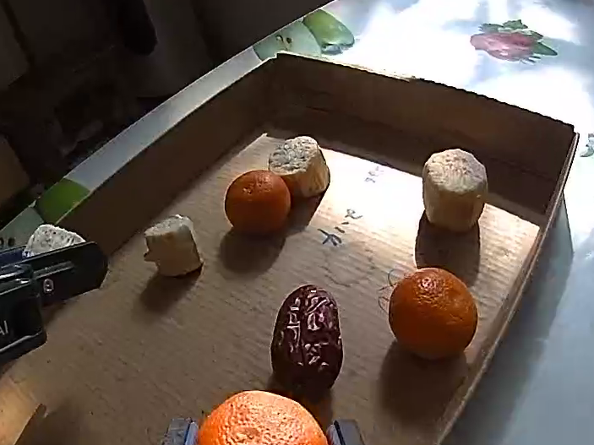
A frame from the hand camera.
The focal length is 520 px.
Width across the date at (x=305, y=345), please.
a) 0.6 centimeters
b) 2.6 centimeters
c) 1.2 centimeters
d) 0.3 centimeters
b) 2.6 centimeters
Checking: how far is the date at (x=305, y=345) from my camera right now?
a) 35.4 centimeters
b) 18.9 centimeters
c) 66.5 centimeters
b) 18.9 centimeters
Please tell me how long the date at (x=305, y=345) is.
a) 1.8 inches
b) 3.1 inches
a) 1.8 inches
